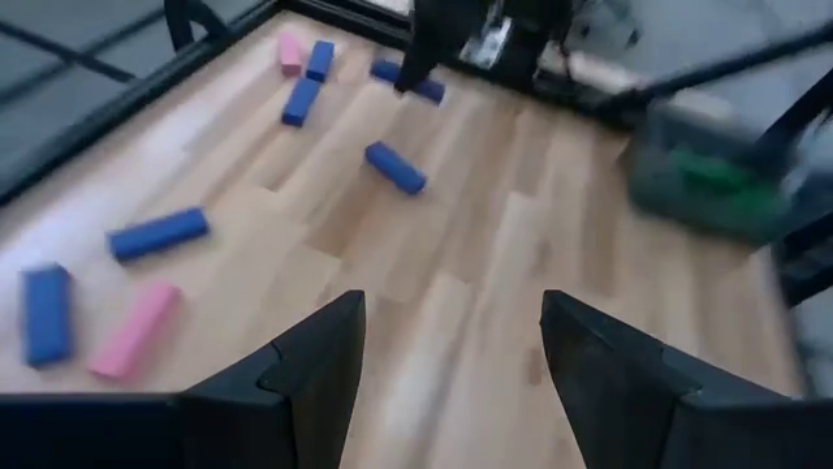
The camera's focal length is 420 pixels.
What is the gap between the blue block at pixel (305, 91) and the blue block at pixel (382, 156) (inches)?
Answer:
roughly 3.2in
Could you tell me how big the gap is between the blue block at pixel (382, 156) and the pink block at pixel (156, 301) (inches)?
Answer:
roughly 9.0in
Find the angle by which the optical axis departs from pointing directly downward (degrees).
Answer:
roughly 39°
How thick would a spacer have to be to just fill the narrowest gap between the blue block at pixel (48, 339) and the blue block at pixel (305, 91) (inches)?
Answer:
roughly 10.0in
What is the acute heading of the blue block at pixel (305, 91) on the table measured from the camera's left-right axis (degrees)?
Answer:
roughly 82°
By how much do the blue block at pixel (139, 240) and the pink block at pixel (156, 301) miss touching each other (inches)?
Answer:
roughly 1.4in
